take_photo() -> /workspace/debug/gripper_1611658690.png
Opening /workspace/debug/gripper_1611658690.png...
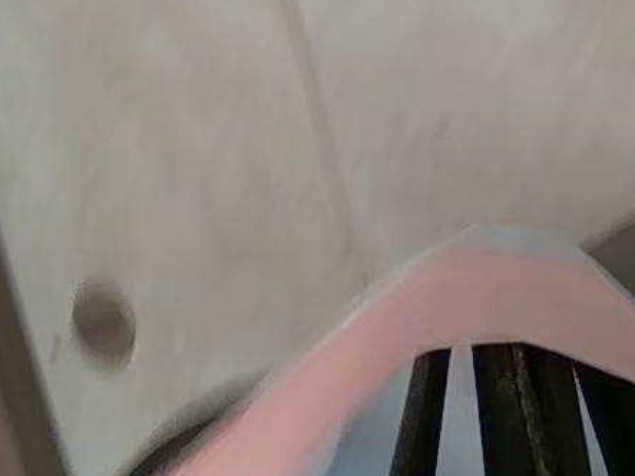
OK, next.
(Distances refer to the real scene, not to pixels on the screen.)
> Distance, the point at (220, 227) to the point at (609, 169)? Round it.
26 centimeters
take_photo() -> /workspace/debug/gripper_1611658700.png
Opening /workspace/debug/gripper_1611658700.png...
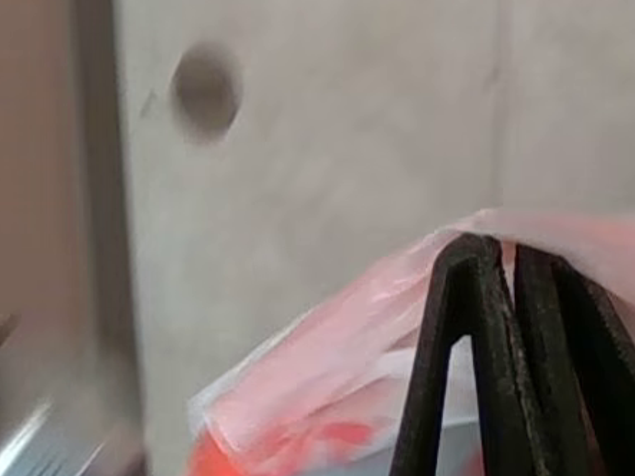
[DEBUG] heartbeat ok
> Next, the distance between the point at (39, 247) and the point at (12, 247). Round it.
2 centimeters
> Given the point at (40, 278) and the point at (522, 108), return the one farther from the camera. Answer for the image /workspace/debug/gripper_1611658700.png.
the point at (40, 278)
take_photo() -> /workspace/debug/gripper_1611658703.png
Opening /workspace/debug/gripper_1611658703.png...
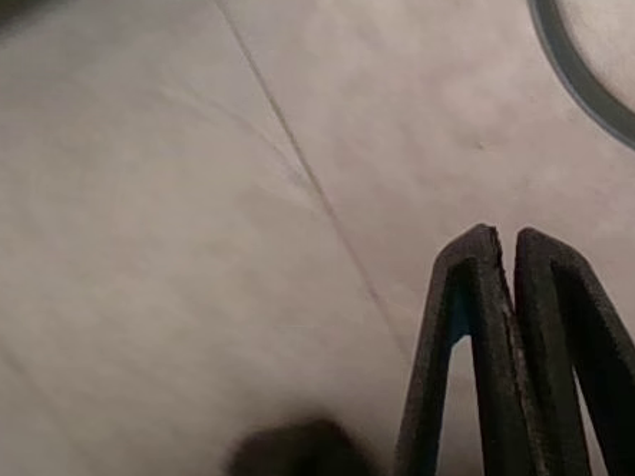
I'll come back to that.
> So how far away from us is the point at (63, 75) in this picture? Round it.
60 centimeters
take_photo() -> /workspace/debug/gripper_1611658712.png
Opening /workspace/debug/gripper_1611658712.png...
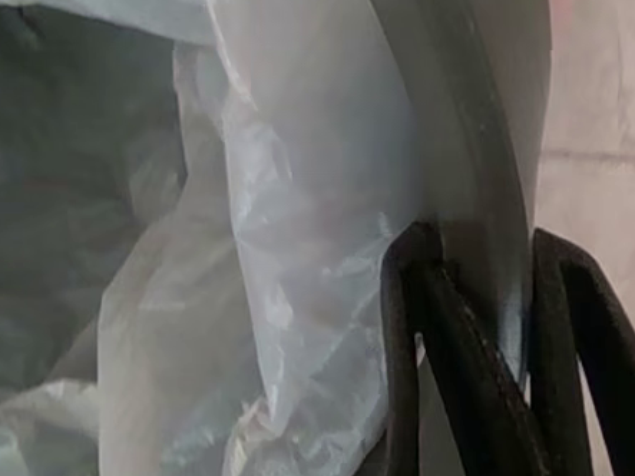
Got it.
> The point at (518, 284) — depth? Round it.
12 centimeters
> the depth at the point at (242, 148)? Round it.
13 centimeters
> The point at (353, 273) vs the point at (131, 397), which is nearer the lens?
the point at (353, 273)
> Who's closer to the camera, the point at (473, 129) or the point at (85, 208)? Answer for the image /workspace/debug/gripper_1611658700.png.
the point at (473, 129)
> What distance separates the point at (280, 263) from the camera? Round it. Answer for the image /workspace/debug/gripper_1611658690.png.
57 centimeters
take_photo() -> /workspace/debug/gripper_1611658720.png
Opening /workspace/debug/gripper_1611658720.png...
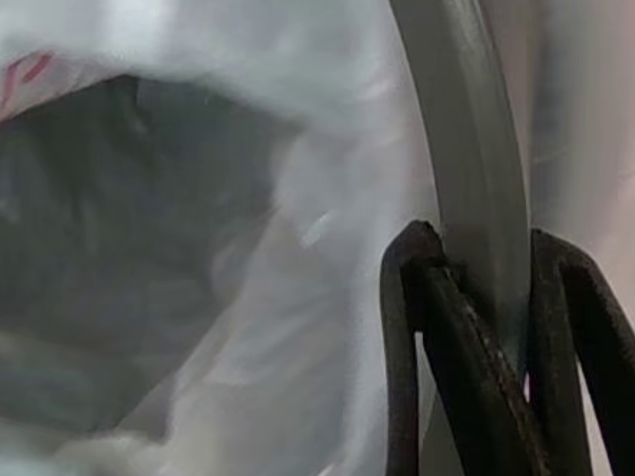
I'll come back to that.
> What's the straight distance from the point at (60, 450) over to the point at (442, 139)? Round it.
12 centimeters
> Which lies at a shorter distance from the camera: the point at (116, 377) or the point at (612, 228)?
the point at (116, 377)
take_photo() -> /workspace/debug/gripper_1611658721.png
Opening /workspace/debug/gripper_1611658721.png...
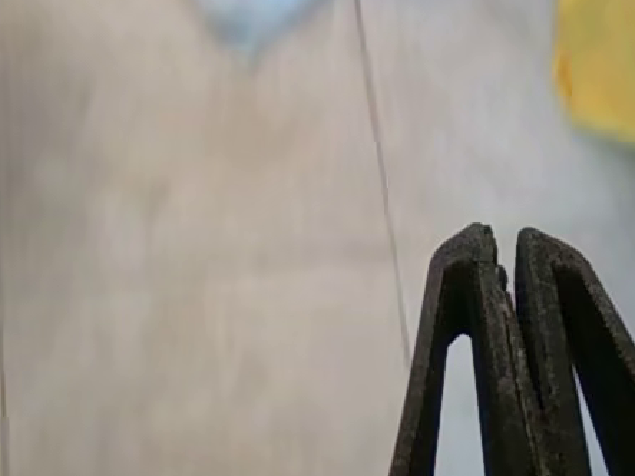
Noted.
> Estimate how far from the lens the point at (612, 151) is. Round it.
75 centimeters
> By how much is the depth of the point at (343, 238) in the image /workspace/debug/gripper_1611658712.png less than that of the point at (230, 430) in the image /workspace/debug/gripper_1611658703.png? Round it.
56 centimeters
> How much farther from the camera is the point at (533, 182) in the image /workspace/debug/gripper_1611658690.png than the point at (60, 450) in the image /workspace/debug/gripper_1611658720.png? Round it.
26 centimeters
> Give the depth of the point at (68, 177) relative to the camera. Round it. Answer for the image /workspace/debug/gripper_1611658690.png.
67 centimeters
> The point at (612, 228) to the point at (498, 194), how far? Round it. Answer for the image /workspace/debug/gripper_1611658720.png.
29 centimeters
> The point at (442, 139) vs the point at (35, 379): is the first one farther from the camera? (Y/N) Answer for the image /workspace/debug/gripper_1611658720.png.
N
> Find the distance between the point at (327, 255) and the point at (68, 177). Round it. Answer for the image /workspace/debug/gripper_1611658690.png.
22 centimeters
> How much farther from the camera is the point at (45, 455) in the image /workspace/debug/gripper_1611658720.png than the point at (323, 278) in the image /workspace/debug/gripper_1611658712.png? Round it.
6 centimeters
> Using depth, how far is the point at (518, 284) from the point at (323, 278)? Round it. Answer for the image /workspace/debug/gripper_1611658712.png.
3 centimeters
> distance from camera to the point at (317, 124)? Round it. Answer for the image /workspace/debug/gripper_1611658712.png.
12 centimeters
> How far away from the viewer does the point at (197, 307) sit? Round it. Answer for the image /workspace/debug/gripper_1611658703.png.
65 centimeters
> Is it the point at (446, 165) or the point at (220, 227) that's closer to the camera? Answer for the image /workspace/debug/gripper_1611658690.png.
the point at (446, 165)
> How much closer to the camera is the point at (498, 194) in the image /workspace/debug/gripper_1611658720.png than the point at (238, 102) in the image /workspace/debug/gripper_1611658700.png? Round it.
50 centimeters
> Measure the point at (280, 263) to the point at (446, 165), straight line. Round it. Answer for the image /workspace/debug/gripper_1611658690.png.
13 centimeters
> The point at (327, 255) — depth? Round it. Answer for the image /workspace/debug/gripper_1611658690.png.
55 centimeters
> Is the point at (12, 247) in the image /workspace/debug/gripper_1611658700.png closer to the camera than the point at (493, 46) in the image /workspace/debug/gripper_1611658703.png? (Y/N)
N
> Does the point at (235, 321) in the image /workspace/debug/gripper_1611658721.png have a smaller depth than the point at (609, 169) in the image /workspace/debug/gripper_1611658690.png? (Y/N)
N
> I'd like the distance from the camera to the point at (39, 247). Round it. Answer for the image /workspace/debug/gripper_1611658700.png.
65 centimeters
